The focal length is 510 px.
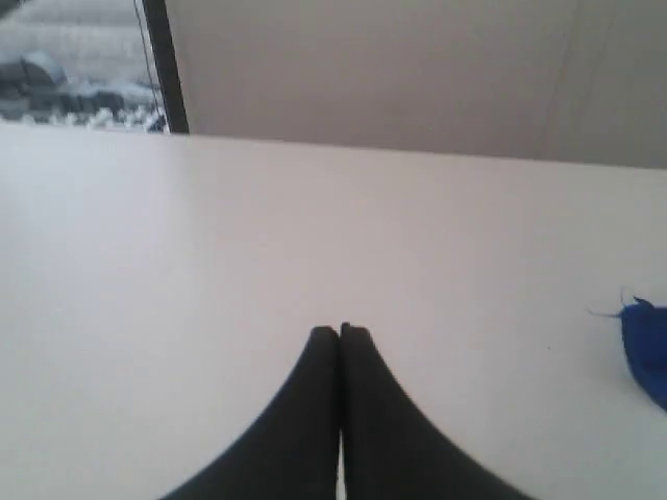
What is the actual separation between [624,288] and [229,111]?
0.62 metres

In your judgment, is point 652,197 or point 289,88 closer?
point 652,197

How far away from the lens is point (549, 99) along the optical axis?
0.76 meters

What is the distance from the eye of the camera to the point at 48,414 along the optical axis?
36.9 centimetres

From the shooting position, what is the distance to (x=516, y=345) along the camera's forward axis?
0.43 metres

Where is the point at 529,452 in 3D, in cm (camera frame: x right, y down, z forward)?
(13.7, 15.6, 35.8)

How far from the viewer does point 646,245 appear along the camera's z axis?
0.55 metres

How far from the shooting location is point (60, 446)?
350 millimetres

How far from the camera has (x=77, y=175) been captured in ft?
2.07

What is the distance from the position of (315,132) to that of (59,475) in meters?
0.61

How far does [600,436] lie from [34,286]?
0.48 m

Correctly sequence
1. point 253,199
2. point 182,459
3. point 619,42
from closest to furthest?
1. point 182,459
2. point 253,199
3. point 619,42

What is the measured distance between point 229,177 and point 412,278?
276 mm

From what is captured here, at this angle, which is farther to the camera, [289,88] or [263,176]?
[289,88]

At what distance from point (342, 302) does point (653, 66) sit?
581 millimetres

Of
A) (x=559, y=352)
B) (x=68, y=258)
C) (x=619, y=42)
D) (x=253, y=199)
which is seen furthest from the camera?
(x=619, y=42)

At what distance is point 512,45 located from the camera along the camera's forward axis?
726 mm

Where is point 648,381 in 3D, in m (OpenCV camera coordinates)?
(0.243, 0.119, 0.397)

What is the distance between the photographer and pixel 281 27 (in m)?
0.76

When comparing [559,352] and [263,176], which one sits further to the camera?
[263,176]

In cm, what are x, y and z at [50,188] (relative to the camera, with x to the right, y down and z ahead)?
(-32.8, -4.5, 60.5)

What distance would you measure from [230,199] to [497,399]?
362 mm

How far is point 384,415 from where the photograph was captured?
0.08m
